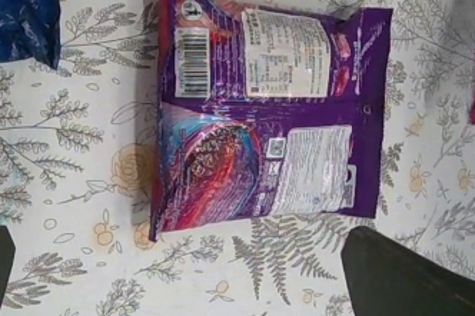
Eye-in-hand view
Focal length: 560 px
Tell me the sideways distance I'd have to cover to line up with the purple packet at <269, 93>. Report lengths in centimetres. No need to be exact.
right by 5 centimetres
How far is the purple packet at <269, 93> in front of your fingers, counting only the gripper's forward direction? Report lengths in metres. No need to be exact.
around 0.14 metres
